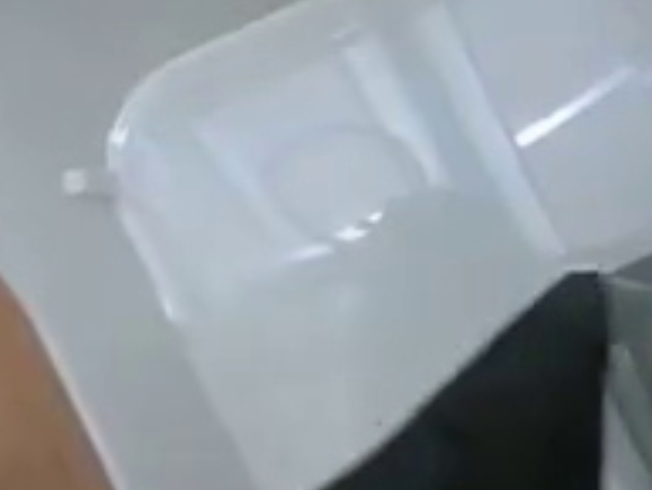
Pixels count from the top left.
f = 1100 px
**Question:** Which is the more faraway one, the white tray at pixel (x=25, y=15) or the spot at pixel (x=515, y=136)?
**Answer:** spot at pixel (x=515, y=136)

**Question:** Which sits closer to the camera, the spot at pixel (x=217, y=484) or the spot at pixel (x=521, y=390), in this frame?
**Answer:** spot at pixel (x=521, y=390)

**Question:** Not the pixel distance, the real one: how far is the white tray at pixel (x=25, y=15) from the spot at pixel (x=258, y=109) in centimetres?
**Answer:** 6.0

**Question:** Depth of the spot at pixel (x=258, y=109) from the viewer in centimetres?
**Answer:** 23.0

